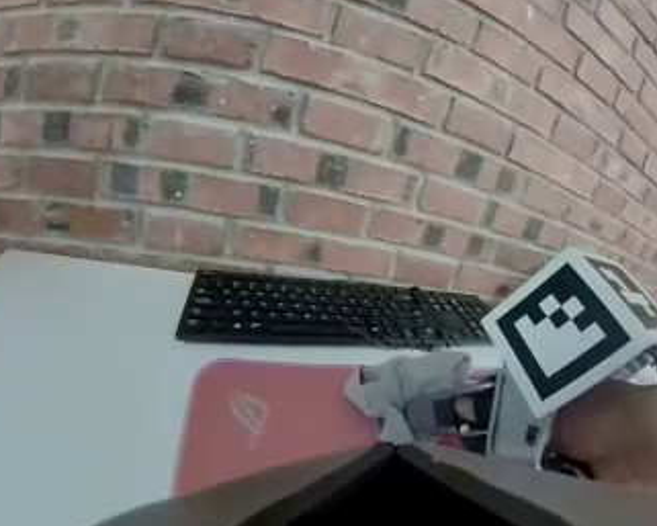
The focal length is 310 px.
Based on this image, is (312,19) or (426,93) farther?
(426,93)

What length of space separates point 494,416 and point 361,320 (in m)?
0.23

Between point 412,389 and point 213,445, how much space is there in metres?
0.16

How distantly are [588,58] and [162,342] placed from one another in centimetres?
71.4

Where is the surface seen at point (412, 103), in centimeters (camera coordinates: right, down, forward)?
(10.2, -21.2, 37.4)

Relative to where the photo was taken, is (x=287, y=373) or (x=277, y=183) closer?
(x=287, y=373)

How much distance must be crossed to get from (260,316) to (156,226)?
0.20m

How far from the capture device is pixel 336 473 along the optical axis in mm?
79

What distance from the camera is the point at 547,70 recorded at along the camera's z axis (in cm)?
36.0

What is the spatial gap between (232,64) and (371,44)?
0.540ft

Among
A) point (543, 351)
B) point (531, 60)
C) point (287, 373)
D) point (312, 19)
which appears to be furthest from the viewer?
point (531, 60)

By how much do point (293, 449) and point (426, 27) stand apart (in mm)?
480

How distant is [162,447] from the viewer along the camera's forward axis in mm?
189

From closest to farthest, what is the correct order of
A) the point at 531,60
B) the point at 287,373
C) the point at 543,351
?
the point at 543,351 → the point at 287,373 → the point at 531,60

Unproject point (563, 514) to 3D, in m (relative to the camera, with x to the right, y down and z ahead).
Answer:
(0.050, 0.056, 0.042)

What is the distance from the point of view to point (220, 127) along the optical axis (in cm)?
36.2

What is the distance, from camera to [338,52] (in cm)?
34.0

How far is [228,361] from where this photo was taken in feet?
0.93

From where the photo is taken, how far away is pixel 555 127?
1.315ft

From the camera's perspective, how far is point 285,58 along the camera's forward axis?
1.107 feet

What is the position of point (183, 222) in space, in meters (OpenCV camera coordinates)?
(-0.191, -0.055, 0.402)

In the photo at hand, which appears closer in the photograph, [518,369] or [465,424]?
[518,369]

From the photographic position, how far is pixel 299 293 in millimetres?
384
